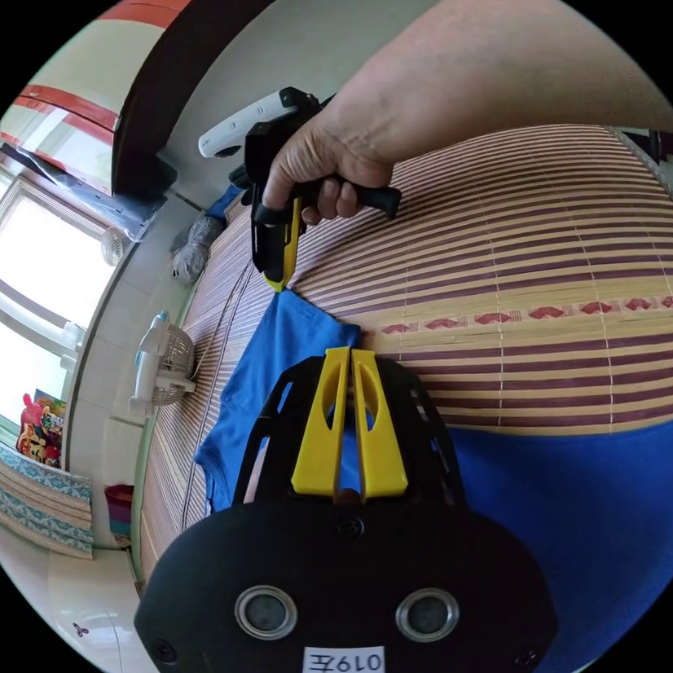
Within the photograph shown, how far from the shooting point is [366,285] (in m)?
0.382

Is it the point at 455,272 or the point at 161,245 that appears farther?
the point at 161,245

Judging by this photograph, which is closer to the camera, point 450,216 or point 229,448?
point 450,216

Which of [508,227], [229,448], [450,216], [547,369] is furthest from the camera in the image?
[229,448]

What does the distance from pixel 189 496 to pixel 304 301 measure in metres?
0.755

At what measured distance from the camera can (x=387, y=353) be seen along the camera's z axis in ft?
0.985

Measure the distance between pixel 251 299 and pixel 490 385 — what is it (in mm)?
698

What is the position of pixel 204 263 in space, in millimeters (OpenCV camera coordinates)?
(-1152, -648, 1769)

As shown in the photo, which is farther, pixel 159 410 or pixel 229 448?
pixel 159 410

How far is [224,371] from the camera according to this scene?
67.7 cm

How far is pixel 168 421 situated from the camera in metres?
1.031

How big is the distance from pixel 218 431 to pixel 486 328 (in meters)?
0.579

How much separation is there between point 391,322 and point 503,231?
21.0 centimetres

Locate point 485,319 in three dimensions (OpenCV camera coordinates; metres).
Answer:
(0.171, -0.022, 0.232)

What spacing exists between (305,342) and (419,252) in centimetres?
24.2

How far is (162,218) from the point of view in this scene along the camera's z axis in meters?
1.865

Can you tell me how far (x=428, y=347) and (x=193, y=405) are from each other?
0.913m

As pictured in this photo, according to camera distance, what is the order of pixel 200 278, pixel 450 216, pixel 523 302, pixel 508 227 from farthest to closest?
1. pixel 200 278
2. pixel 450 216
3. pixel 508 227
4. pixel 523 302

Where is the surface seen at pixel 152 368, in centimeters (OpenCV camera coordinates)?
(-70.4, 11.0, 70.9)

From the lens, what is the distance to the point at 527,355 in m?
0.187

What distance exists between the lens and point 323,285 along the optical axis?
18.26 inches

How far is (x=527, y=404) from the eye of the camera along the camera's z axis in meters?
0.170

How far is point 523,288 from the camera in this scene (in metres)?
0.212
